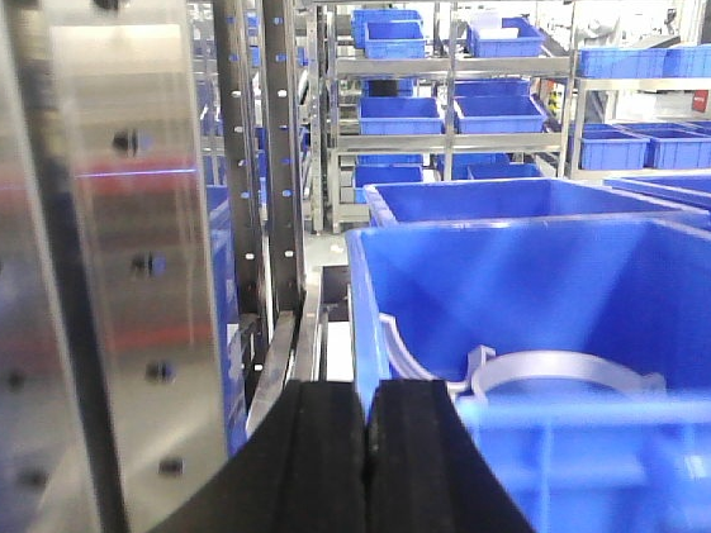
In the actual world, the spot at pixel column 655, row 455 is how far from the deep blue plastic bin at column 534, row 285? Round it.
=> 41 cm
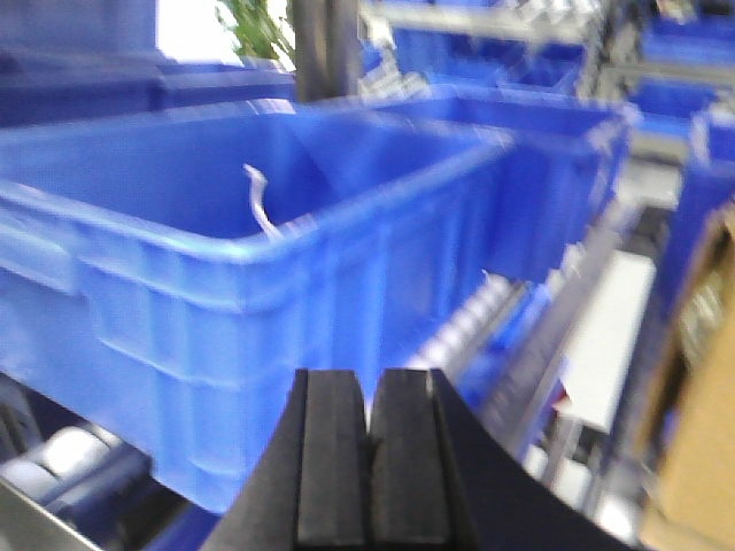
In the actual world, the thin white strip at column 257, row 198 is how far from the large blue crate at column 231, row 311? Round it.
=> 45 cm
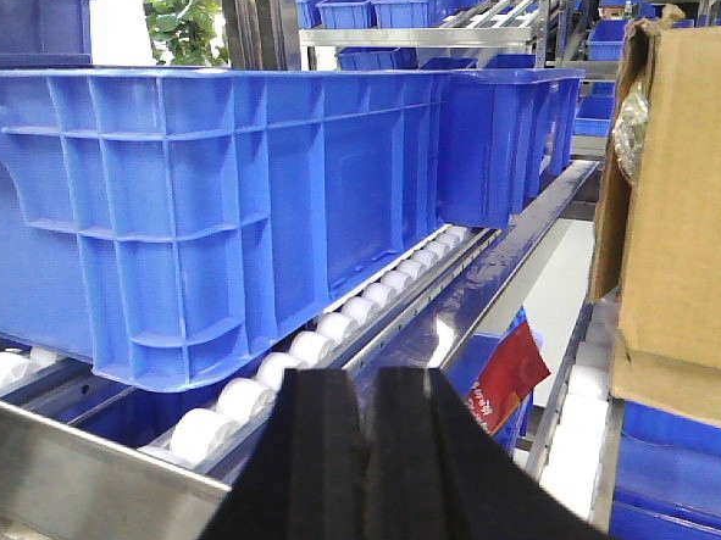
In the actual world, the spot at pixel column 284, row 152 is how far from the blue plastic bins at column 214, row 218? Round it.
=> 7 cm
